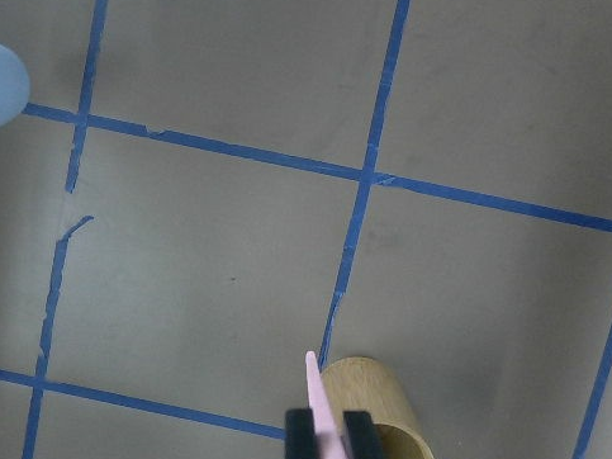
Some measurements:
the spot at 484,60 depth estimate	48 cm
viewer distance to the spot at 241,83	48 cm
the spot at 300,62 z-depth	48 cm
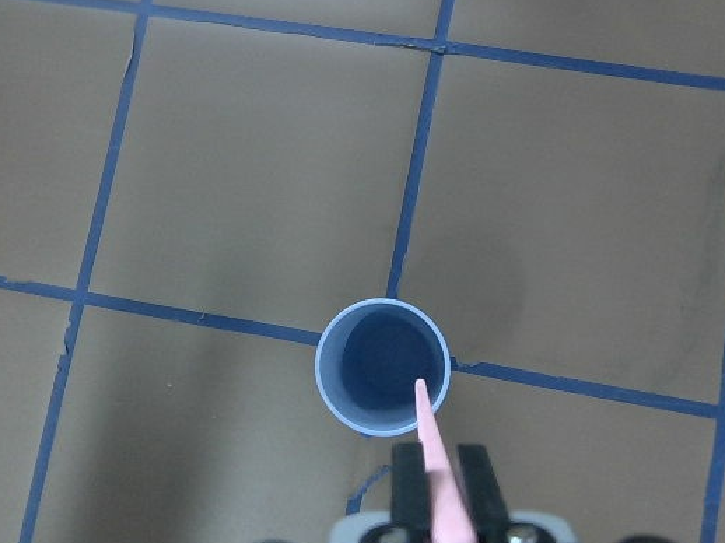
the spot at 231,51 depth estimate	51 cm
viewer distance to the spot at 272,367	49 cm
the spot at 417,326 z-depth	45 cm
